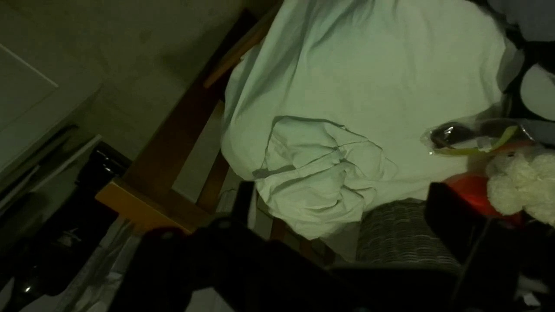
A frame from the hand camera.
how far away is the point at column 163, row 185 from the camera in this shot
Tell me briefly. 0.563 m from the camera.
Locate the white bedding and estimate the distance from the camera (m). column 321, row 169, 0.555 m
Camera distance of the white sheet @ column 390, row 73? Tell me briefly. It's about 0.475 m away.
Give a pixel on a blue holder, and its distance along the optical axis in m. I can't spot any blue holder.
